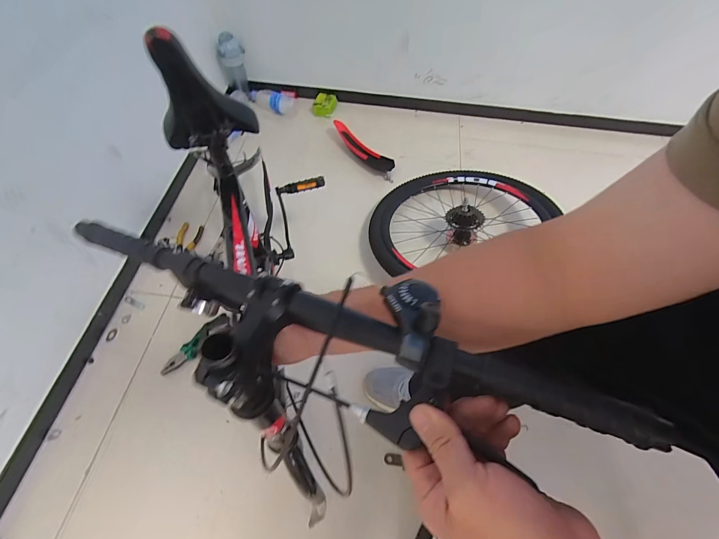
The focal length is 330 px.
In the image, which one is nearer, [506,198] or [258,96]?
[506,198]

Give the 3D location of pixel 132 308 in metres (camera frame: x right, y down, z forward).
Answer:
(-0.580, 0.098, 0.850)

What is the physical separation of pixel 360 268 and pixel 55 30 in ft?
4.024

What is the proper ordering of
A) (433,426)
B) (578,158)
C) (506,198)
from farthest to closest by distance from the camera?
(578,158), (506,198), (433,426)

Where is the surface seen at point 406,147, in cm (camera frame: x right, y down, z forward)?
(17.3, -44.9, 121.9)

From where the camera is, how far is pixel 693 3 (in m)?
1.035

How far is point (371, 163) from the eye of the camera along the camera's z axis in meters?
1.141

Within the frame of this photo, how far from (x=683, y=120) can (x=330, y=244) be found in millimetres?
1333

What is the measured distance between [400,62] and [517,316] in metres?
1.145

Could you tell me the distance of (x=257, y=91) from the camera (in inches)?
47.88

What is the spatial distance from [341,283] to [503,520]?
712 mm

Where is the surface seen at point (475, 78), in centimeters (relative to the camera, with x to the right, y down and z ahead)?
(42.8, -70.2, 122.1)

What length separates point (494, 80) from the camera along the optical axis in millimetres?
1215

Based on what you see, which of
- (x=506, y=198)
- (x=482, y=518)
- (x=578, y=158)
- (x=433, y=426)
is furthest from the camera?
(x=578, y=158)

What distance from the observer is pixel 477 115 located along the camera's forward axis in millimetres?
1315

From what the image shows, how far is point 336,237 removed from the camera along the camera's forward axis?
891mm

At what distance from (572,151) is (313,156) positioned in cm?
93.4

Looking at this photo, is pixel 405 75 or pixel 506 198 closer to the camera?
pixel 506 198

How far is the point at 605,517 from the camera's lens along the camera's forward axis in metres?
0.734

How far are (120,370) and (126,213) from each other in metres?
0.377

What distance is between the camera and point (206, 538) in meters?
0.630

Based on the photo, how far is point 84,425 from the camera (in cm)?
73.1

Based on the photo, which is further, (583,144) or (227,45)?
(583,144)
